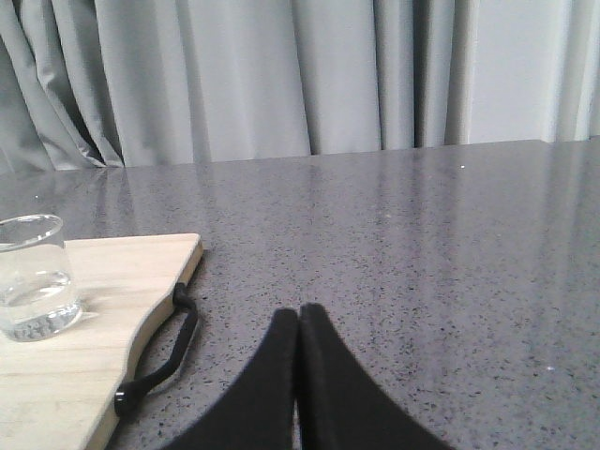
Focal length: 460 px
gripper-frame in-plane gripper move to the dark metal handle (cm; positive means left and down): (8, 9)
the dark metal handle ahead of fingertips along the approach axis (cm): 8
